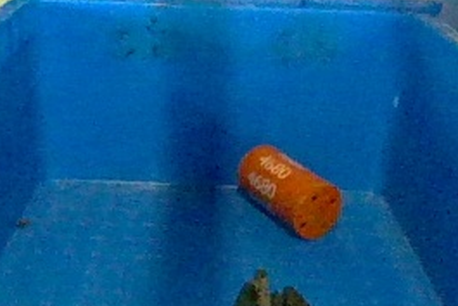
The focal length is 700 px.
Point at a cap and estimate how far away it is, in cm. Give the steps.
Pixel: (291, 192)
Edge pixels: (240, 162), (336, 223)
Size in the image = √((336 − 240)² + (223 − 162)²) = 114 px
Actual size ≈ 8.9 cm
Distance from the camera = focal length × actual size / size in the image = 700 × 8.9 / 114 = 54.6 cm
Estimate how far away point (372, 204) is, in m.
0.560
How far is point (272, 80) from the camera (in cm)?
55.0
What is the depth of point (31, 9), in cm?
53.4
